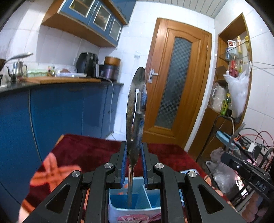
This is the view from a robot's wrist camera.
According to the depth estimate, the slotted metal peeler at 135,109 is 106mm from the camera.
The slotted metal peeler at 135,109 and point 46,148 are 713mm apart.
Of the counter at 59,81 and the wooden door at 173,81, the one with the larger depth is the wooden door.
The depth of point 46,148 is 464mm.
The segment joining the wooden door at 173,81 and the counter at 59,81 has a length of 1241mm.
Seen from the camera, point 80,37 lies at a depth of 953mm.
